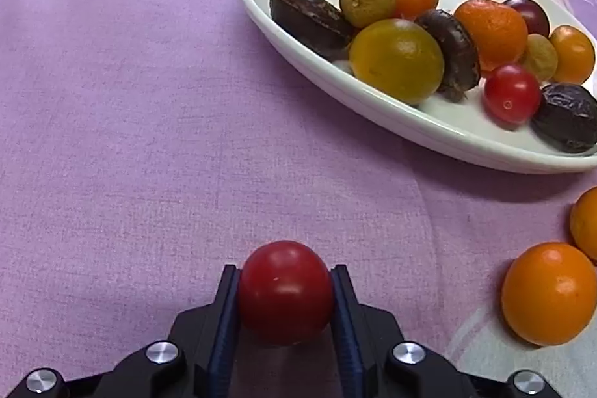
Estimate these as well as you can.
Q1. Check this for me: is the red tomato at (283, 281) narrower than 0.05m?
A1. yes

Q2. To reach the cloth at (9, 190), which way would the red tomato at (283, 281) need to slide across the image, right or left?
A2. left

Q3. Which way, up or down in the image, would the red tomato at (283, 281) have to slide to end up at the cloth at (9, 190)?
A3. up

